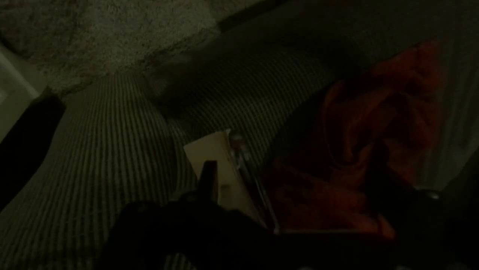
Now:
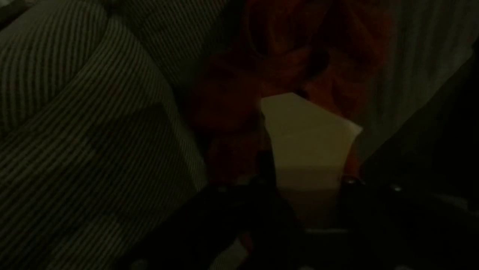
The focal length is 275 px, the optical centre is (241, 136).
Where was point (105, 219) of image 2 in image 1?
out of view
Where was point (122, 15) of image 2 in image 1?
[184, 123]
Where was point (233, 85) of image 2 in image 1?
[308, 194]
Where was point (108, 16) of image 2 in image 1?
[168, 123]
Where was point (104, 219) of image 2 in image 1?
out of view
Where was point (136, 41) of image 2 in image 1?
hidden
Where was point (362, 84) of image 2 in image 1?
[408, 165]
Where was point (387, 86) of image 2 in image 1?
[426, 161]
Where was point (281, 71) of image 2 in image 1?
[353, 174]
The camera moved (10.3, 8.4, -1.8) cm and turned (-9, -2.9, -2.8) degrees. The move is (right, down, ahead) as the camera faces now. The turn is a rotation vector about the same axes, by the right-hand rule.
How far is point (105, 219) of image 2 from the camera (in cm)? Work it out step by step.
Same point in image 1: out of view, so can't triangulate
Estimated depth ≈ 21.7 cm
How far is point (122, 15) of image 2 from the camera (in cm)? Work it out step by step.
Same point in image 1: (184, 123)
Lens distortion: small
Without the rotation = (184, 123) rotated by (9, 2.9, 2.8) degrees = (199, 77)
Disparity in x = 199 - 122 = 77 px
Pixels from centre = 199 - 241 = -42 px
Depth = (focal length · move right - pixels from centre · move ahead) / disparity = (275 · 10.3 - (-42) · (-1.8)) / 77 = (2832.5 - 75.6) / 77 = 2756.9 / 77 = 35.8 cm
